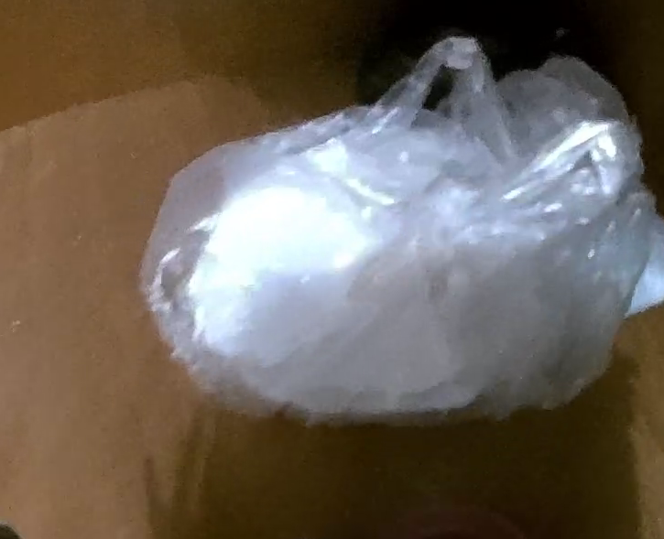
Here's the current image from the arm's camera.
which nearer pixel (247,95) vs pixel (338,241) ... Pixel (338,241).
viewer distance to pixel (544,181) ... 0.133 m.
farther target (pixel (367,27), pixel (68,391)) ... Pixel (367,27).
